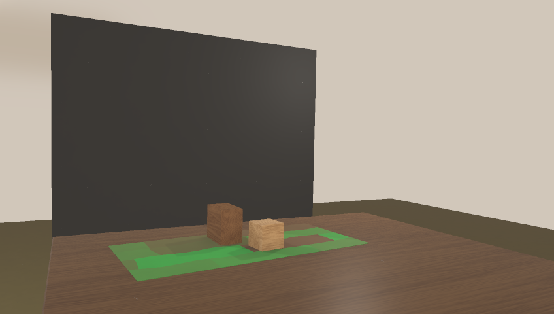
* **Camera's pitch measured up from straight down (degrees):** 88°
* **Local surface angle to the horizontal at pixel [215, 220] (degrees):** 90°
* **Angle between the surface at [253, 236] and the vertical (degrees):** 0°
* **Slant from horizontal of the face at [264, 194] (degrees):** 90°
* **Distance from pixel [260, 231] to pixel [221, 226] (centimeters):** 7.8 cm
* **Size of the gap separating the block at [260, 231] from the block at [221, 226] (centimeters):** 2.3 cm
